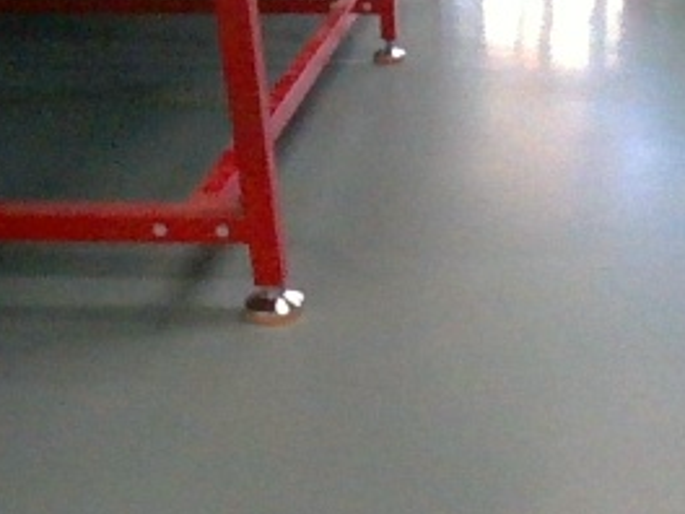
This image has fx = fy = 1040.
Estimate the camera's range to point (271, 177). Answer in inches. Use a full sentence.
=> The distance between the lens and point (271, 177) is 53.2 in.
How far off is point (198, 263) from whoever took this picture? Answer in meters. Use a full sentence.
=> Measured from the camera, point (198, 263) is 1.595 m away.
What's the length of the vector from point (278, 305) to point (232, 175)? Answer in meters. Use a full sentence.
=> The distance separating point (278, 305) and point (232, 175) is roughly 0.236 m.
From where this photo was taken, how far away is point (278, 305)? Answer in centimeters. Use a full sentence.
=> The z-distance from the camera to point (278, 305) is 140.6 cm.
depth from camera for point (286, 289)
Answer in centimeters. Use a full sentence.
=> Point (286, 289) has a depth from the camera of 141.7 cm.
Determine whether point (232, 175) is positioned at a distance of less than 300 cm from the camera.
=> yes
